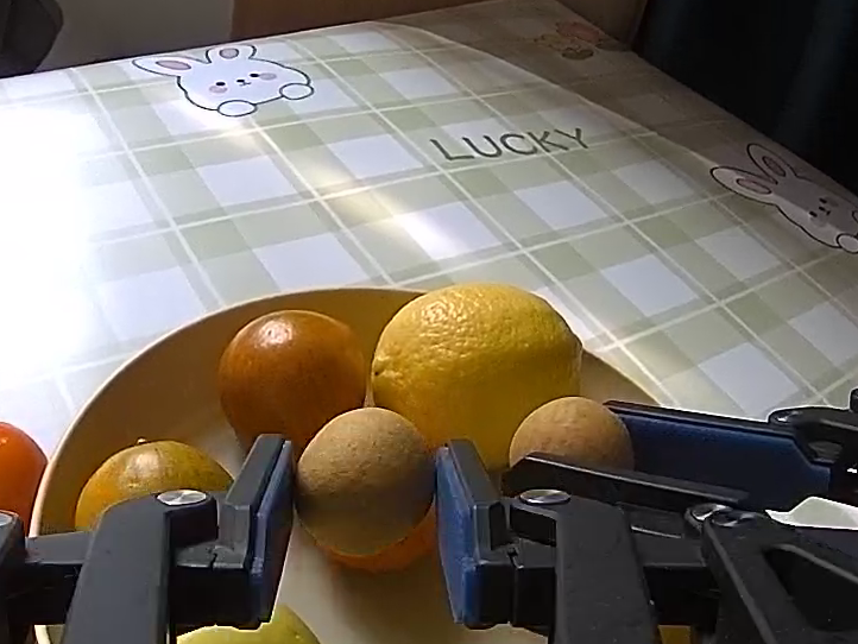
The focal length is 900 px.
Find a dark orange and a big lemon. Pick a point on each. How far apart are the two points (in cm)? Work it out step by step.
Dark orange: at (291, 374), depth ≈ 24.2 cm
Big lemon: at (477, 359), depth ≈ 23.5 cm
Difference in the image plane ≈ 5.0 cm
Depth difference = 24.2 - 23.5 = 0.7 cm
Distance = sqrt(difference in the image plane^2 + depth difference^2) = sqrt(5.0^2 + 0.7^2) = 5.0 cm
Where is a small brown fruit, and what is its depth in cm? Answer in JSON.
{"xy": [361, 474], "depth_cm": 14.6}
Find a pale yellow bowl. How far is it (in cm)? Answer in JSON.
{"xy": [151, 384], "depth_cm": 24.9}
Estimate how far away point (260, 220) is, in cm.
35.8
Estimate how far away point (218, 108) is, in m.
0.43
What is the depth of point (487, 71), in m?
0.51
